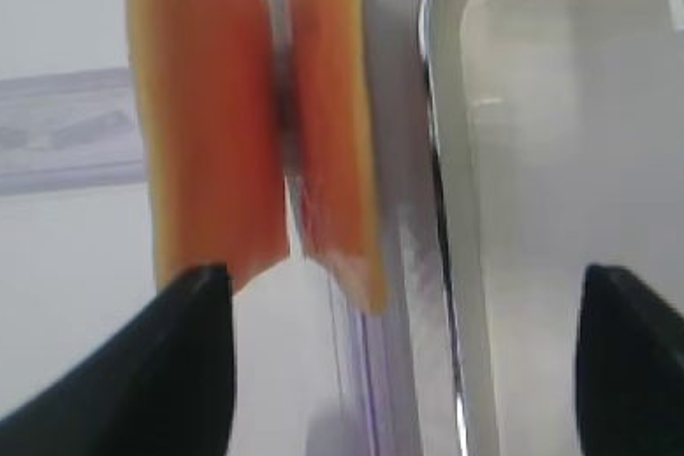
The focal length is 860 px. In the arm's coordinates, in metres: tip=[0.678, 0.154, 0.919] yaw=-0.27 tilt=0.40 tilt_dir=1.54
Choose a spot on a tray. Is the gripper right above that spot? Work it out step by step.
Tray: at (449, 247)
Where the gripper would land: (442, 205)
Error right in the image ≈ 0.001 m
Error up in the image ≈ -0.012 m
Image right, in the arm's axes = (cos(yaw), sin(yaw)) = (cos(-0.27), sin(-0.27)) = (0.964, -0.267)
Image up, in the arm's axes = (-sin(yaw), cos(yaw)) = (0.267, 0.964)
Move = error right · image right + error up · image up = 0.001 · (0.964, -0.267) + (-0.012) · (0.267, 0.964) = (-0.002, -0.012) m
Goal = tip + move = (0.678, 0.154) + (-0.002, -0.012) = (0.676, 0.142) m
Distance to move = √((-0.002)² + (-0.012)²) = 0.012 m
Lined up (within 0.02 m)? 0.012 < 0.02, so yes
